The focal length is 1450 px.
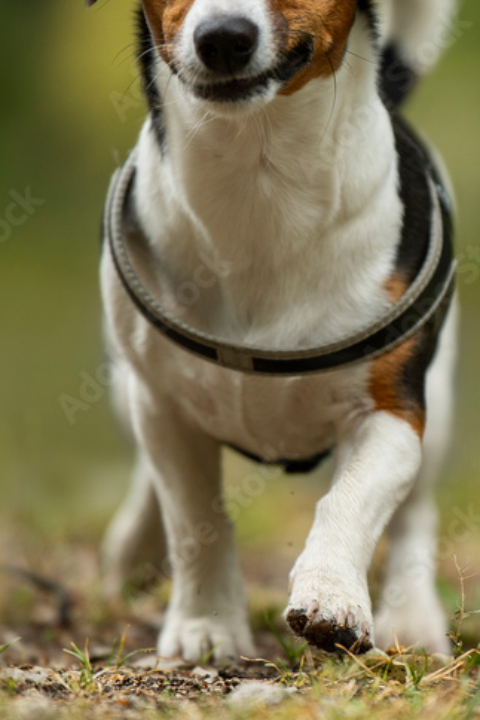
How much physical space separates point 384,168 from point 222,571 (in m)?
1.14

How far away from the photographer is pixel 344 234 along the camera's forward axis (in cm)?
329

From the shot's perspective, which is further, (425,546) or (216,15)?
(425,546)

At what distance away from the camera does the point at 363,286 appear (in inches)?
130

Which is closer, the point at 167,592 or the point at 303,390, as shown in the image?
the point at 303,390

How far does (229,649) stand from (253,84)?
1459 mm

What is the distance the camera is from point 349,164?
3255 mm

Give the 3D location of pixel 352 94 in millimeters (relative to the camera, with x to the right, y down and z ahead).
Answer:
(255, -600, 3259)

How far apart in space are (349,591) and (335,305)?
2.24 feet

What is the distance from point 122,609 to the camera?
4438 mm

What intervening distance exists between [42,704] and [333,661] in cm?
63

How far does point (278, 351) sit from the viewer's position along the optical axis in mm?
3216

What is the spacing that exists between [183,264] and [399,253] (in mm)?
507

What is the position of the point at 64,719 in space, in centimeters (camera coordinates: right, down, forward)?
(-33, 67, 273)

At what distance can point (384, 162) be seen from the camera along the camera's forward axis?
132 inches

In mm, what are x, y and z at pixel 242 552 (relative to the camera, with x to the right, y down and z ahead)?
(12, 764, 5758)

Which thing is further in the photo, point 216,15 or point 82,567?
point 82,567

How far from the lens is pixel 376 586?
433 cm

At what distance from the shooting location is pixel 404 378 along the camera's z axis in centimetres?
338

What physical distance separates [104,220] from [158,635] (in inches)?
48.5

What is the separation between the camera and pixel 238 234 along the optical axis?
327cm

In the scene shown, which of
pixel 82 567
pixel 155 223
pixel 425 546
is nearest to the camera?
pixel 155 223

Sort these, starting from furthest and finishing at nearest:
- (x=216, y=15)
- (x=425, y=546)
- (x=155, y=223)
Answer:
(x=425, y=546), (x=155, y=223), (x=216, y=15)
